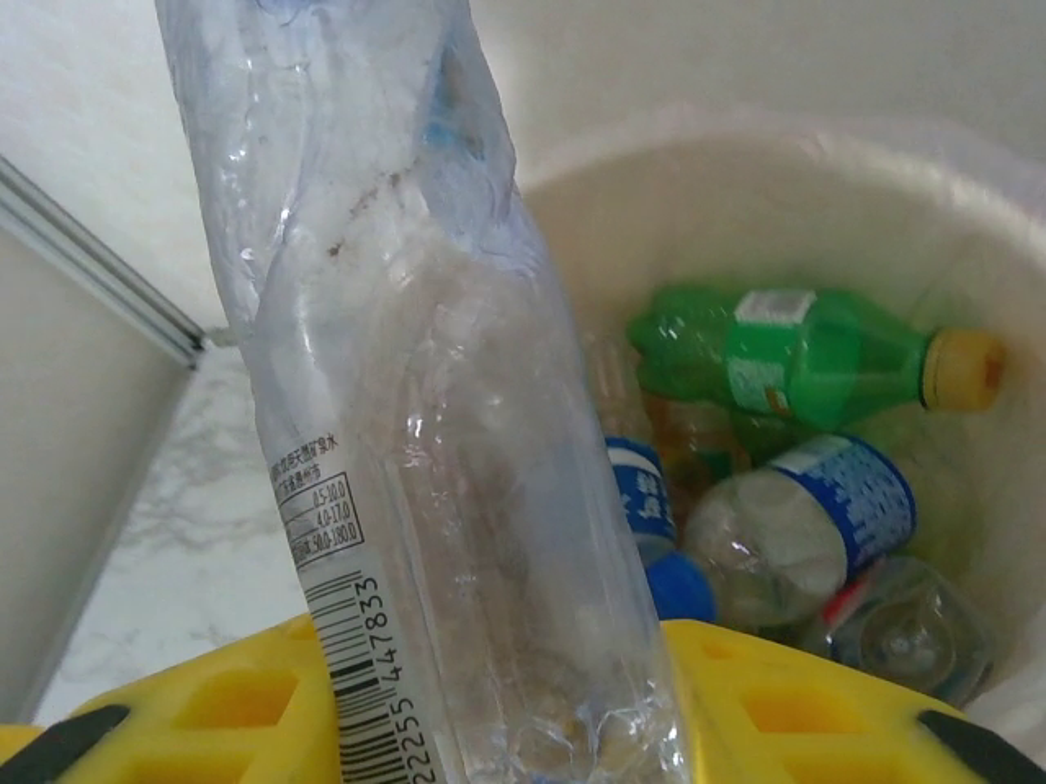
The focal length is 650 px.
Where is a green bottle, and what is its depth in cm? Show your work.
Pixel: (819, 358)
Edge pixels: (633, 320), (995, 392)
Span in the image = √((995 − 633)² + (392 − 320)²) = 369 px
Actual span ≈ 15.9 cm
Depth = focal length × actual span / span in the image = 650 × 15.9 / 369 = 28.0 cm
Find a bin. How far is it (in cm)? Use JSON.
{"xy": [917, 216], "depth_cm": 24.2}
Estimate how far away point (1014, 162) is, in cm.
21.7
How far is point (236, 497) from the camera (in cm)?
64.8
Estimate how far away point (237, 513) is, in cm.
63.6
